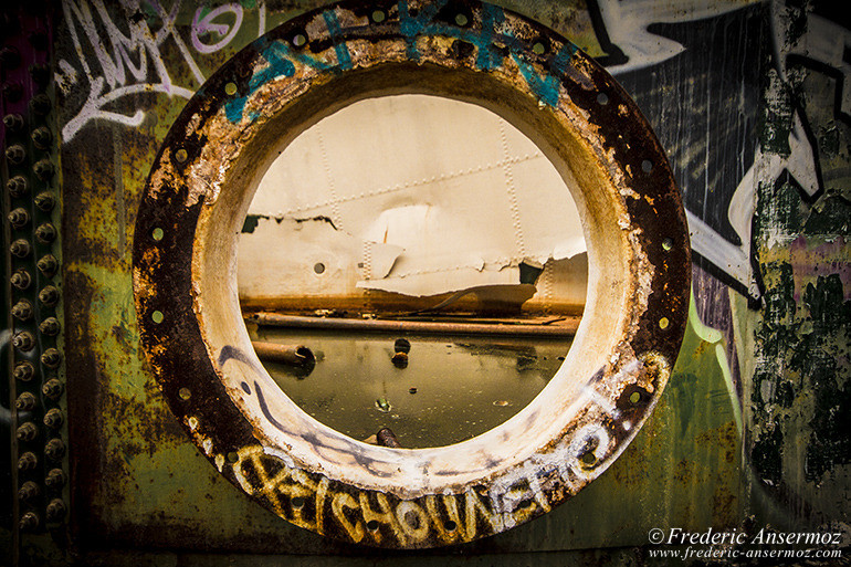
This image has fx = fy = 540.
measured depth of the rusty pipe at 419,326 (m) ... 3.03
